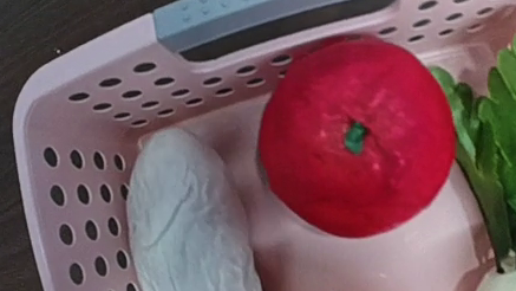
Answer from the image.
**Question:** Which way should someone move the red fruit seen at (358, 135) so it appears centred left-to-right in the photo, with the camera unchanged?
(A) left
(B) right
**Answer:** A

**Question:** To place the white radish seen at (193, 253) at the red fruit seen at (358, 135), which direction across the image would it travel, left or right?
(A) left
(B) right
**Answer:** B

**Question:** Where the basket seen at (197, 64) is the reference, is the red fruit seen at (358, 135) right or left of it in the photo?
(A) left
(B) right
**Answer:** B

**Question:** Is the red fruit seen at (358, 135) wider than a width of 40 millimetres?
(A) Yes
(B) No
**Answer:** A

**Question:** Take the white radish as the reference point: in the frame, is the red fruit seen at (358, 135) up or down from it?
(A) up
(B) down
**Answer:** A

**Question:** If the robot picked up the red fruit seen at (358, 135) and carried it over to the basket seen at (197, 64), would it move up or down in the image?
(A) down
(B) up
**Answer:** B

